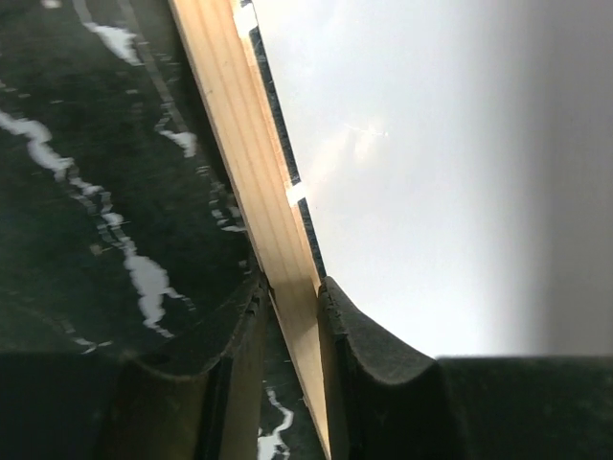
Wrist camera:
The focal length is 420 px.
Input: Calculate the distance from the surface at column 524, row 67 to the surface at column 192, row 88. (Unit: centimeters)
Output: Approximately 12.9 centimeters.
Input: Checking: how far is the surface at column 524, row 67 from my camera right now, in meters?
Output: Approximately 0.165 meters.
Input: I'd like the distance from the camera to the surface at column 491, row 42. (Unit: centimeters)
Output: Approximately 15.7 centimeters.
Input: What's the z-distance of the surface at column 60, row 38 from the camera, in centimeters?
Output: Approximately 11.6 centimeters.
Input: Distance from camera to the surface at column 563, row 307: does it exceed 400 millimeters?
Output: No.
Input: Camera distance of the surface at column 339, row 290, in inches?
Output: Approximately 4.9 inches.
